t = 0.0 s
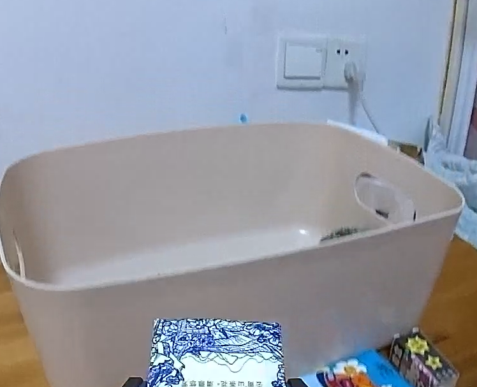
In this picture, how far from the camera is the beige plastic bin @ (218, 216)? 44.4 cm
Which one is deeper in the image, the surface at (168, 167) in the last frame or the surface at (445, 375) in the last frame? the surface at (168, 167) in the last frame
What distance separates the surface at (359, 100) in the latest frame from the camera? 83.0 cm
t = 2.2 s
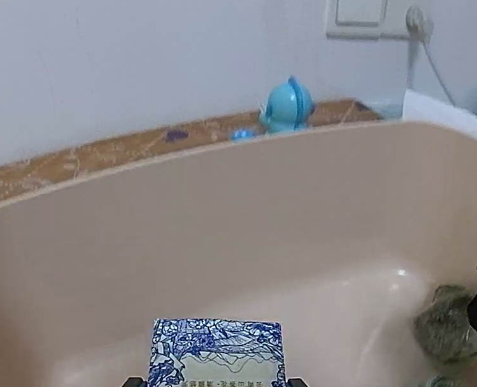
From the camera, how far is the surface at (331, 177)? 27.3 cm
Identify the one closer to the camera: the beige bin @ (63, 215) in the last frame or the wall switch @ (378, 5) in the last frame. the beige bin
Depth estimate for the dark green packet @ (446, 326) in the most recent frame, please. 25.7 cm
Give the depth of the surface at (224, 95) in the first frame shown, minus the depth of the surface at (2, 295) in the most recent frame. 51.4 cm
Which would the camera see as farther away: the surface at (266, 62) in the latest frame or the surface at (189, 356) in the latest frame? the surface at (266, 62) in the latest frame
